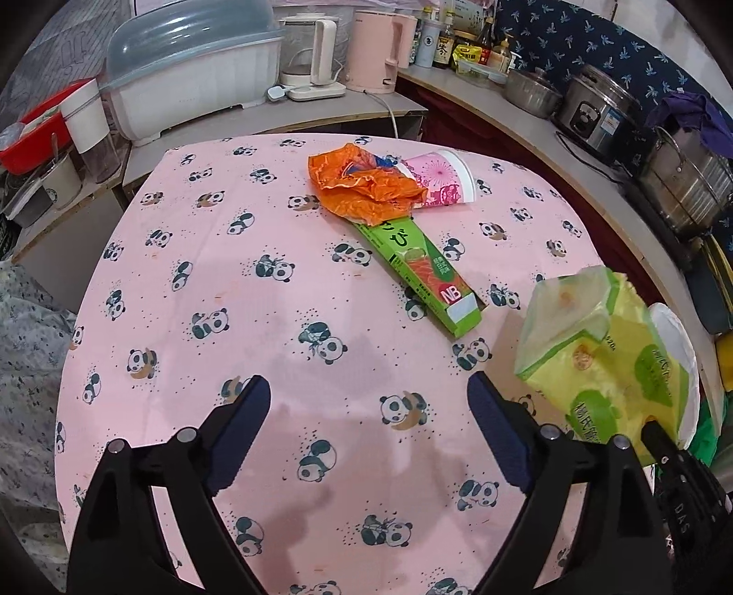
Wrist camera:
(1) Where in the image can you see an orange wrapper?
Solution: (x=362, y=183)
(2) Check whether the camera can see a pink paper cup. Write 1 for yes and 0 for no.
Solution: 1
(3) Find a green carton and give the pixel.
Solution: (x=426, y=279)
